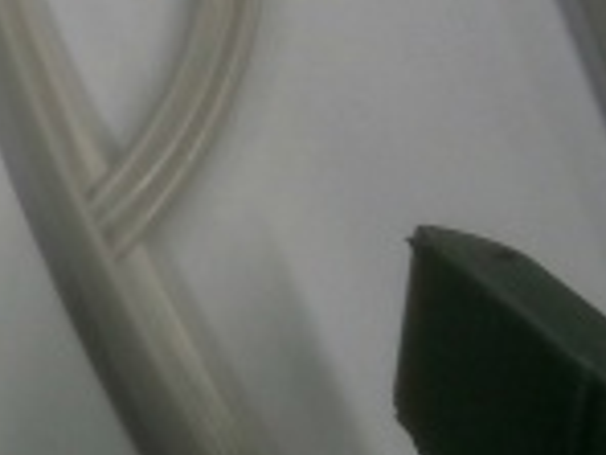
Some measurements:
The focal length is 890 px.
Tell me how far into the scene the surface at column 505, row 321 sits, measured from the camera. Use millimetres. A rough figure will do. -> 85 mm
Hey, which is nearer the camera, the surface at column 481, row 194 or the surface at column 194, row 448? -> the surface at column 194, row 448
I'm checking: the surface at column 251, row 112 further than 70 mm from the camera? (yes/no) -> yes
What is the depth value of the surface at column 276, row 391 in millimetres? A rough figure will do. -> 126 mm
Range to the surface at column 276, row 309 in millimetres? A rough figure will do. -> 129 mm
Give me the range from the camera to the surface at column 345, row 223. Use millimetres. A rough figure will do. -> 135 mm
